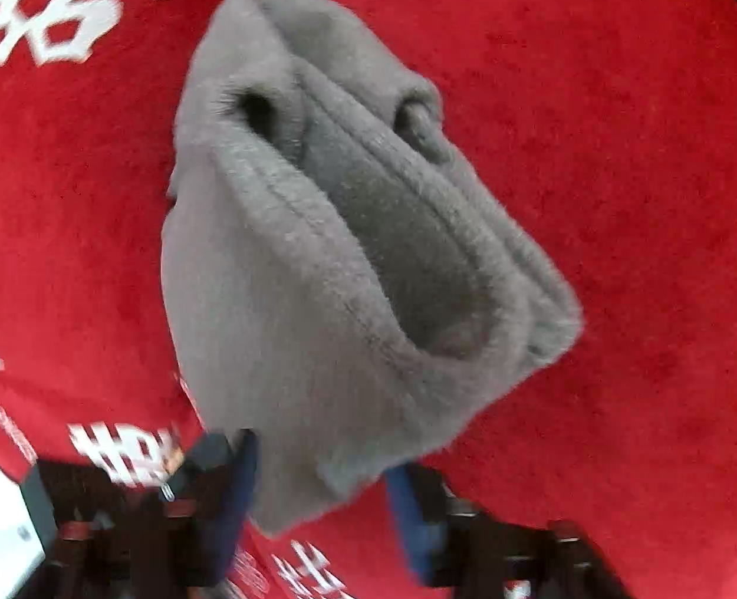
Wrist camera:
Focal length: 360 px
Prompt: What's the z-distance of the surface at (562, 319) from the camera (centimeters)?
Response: 9.5 centimeters

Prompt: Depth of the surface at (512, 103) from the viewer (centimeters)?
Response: 11.0 centimeters

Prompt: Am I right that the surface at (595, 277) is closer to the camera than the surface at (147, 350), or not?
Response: yes

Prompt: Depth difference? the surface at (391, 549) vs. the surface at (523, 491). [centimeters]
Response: 6.8 centimeters

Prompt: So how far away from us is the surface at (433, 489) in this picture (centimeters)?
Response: 8.9 centimeters

